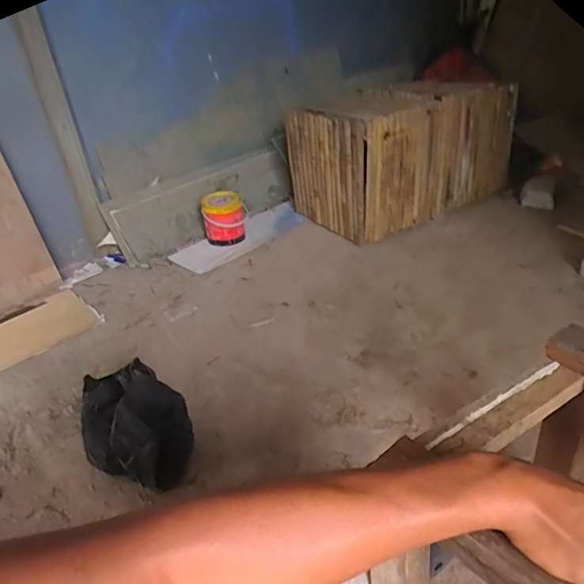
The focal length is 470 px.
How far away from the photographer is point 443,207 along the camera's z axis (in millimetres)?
1816

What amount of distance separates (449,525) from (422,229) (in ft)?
5.01

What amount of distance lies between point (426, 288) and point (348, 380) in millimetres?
455

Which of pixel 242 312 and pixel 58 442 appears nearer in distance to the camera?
pixel 58 442

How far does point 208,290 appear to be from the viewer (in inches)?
59.26

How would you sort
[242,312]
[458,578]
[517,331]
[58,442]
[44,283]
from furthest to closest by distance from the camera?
[44,283]
[242,312]
[517,331]
[58,442]
[458,578]

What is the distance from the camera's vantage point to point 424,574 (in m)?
0.50

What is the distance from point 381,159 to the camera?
1.55 m

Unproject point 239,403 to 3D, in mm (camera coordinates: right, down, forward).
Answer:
(-123, 259, 1090)

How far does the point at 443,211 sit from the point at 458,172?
0.16 meters

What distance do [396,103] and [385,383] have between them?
1.12 metres

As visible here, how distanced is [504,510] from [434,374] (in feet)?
2.56

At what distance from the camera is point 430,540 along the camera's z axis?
0.32 meters

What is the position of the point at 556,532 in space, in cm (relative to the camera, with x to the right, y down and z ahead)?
(18.2, 16.6, 32.1)

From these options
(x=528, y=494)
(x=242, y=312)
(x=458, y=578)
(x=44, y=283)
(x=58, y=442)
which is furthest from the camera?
(x=44, y=283)

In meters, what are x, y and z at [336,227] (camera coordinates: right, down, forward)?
(0.169, -0.244, 1.768)

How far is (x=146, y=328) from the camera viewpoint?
1.36 m

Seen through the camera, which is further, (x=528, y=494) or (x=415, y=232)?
(x=415, y=232)

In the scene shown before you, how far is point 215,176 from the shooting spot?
195.3 cm

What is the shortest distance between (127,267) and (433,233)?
1.12 m

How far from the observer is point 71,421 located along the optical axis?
1.11 metres

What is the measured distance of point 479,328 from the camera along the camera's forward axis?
47.95 inches

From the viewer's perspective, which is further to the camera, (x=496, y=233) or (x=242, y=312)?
(x=496, y=233)
